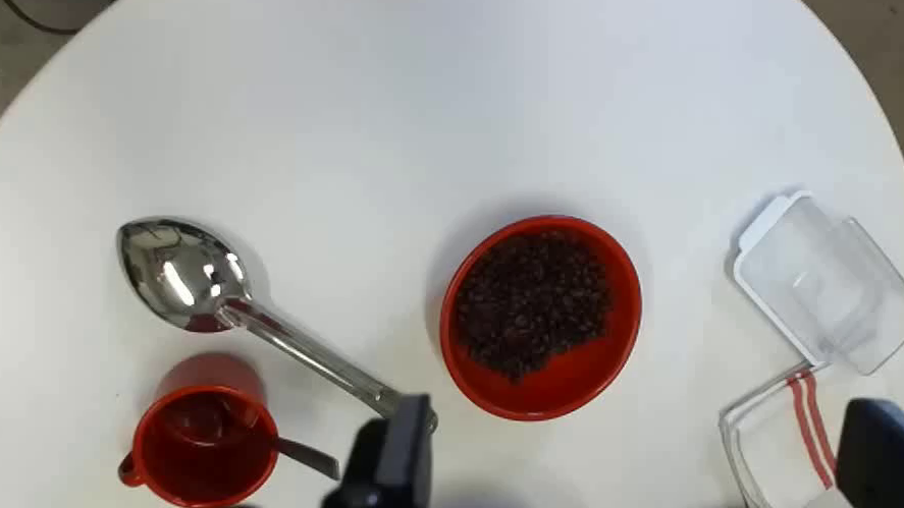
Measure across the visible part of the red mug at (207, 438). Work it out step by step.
True span ≈ 11.1 cm
Edges: (179, 505), (242, 361)
Span in pixels = √((242 - 179)² + (505 - 361)²) = 157 px
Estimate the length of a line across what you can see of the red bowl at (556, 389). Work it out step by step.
True span ≈ 16.4 cm
Edges: (464, 393), (616, 241)
Span in pixels = √((616 - 464)² + (393 - 241)²) = 215 px
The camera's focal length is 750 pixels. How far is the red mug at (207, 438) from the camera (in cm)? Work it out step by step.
Depth = focal length · true span / span in pixels = 750 · 11.1 / 157 = 53.0 cm
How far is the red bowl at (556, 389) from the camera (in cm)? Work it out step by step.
Depth = focal length · true span / span in pixels = 750 · 16.4 / 215 = 57.2 cm
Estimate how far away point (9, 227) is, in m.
0.494
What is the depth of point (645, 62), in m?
0.572
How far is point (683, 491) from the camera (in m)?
0.710
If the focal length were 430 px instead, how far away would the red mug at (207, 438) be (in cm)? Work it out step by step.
Depth = focal length · true span / span in pixels = 430 · 11.1 / 157 = 30.4 cm
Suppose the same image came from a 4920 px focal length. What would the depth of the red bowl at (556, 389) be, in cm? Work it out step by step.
Depth = focal length · true span / span in pixels = 4920 · 16.4 / 215 = 375.3 cm
